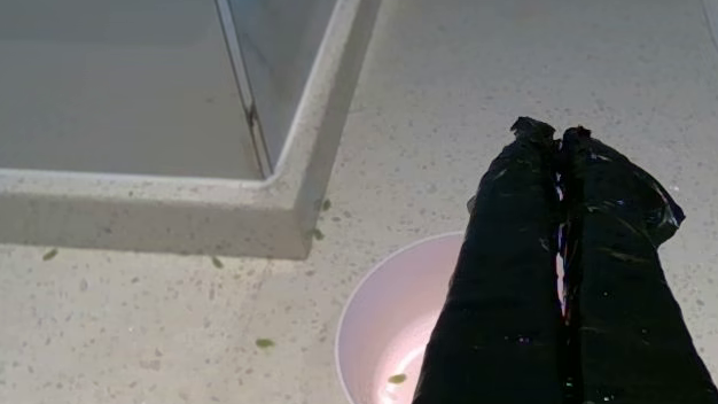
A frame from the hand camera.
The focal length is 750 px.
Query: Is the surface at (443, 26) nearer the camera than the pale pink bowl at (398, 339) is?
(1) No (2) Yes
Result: 1
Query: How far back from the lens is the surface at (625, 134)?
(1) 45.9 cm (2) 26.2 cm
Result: 1
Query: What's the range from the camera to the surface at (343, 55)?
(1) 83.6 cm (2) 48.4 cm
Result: 2
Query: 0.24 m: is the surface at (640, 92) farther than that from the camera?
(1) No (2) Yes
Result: 2
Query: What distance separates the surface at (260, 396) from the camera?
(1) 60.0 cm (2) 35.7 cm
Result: 2
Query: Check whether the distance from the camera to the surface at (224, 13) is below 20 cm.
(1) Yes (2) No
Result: 2
